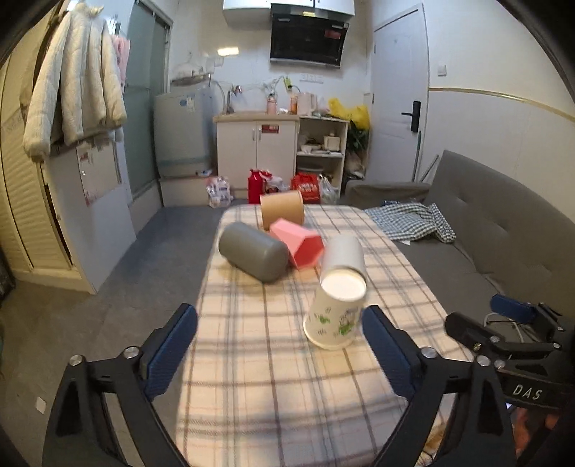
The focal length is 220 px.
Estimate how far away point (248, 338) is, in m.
0.261
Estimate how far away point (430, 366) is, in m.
0.057
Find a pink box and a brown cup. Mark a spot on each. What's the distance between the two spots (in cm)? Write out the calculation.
Pink box: at (304, 242), depth ≈ 35.4 cm
Brown cup: at (286, 205), depth ≈ 45.6 cm
Gap in the image plane ≈ 8.3 cm
Depth gap = 45.6 − 35.4 = 10.2 cm
Total distance = √(gap in the image plane² + depth gap²) = √(8.3² + 10.2²) = 13.2 cm
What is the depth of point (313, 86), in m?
1.850
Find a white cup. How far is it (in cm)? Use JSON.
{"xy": [332, 318], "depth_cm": 22.9}
